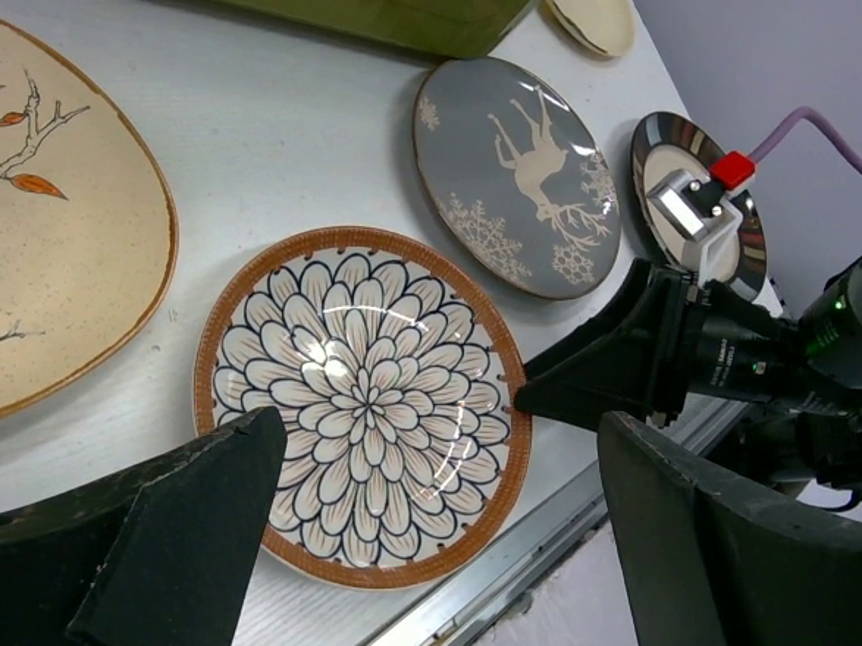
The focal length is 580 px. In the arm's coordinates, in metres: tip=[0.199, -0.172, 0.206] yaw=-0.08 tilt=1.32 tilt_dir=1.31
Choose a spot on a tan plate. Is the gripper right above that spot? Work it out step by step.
Tan plate: at (85, 206)
Where the gripper would land: (237, 504)
Gap right in the image ≈ -0.098 m
Gap up in the image ≈ 0.139 m
Image right, in the arm's axes = (cos(yaw), sin(yaw)) = (cos(-0.08), sin(-0.08)) = (0.997, -0.080)
Image up, in the arm's axes = (-sin(yaw), cos(yaw)) = (0.080, 0.997)
Move = gap right * image right + gap up * image up = -0.098 * (0.997, -0.080) + 0.139 * (0.080, 0.997) = (-0.087, 0.146) m
Target = tip + move = (0.199, -0.172) + (-0.087, 0.146) = (0.112, -0.026) m
Distance to move = sqrt((-0.087)^2 + 0.146^2) = 0.170 m
Lined up (within 0.02 m)? 0.170 >= 0.02, so no
